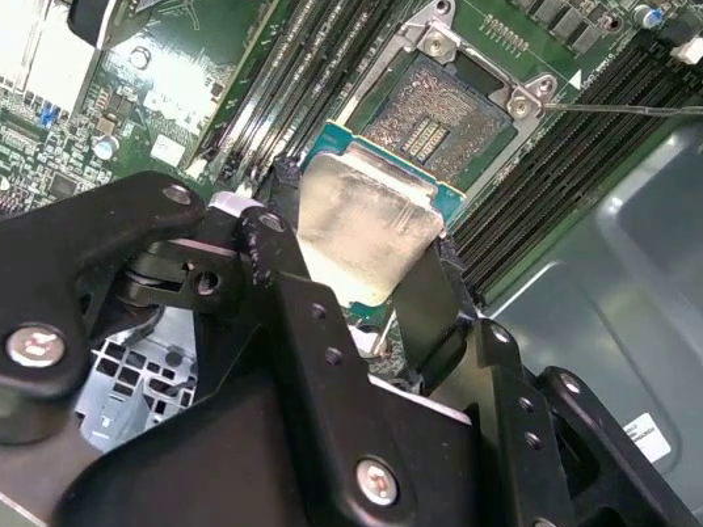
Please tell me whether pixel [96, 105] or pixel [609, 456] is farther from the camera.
Pixel [96, 105].

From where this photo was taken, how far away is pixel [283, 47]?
20.7 centimeters.

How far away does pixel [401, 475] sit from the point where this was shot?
6.5 centimeters.

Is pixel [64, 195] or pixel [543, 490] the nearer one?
Pixel [543, 490].

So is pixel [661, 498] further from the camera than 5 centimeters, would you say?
Yes.

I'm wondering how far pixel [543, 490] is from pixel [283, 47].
18.6 centimeters.

